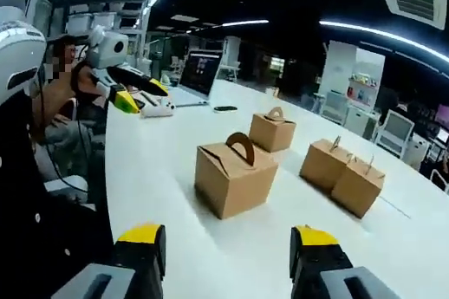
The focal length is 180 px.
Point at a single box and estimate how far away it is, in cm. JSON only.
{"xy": [273, 129], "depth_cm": 47.5}
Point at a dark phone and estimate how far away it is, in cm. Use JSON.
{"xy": [225, 108], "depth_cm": 79.1}
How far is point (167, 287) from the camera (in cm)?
15.1
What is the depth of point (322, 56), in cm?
429.0
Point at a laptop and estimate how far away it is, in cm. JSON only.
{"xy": [198, 76], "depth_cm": 90.0}
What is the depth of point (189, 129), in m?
0.554
